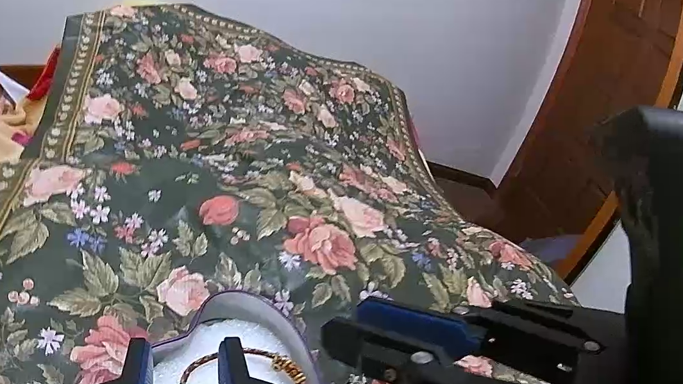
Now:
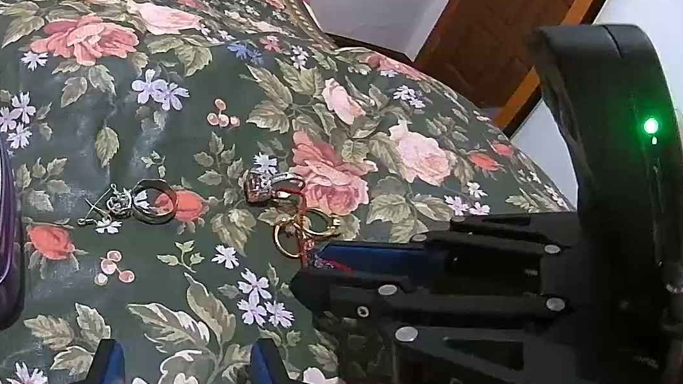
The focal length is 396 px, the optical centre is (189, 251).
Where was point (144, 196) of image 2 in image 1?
[365, 380]
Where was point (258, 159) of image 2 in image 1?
hidden
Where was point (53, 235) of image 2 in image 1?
out of view
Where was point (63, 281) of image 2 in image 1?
out of view
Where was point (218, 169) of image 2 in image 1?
hidden
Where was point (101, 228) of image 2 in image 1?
out of view
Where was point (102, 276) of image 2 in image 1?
out of view
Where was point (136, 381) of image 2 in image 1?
out of view
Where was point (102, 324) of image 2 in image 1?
out of view
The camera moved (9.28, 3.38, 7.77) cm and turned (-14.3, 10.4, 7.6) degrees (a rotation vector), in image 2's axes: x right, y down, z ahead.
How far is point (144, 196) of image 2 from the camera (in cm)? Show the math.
Match in image 1: (365, 380)
Lens distortion: too large to triangulate
Depth ≈ 17.0 cm
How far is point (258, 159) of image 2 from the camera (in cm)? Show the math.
Match in image 1: hidden, so can't triangulate
Depth ≈ 19.4 cm
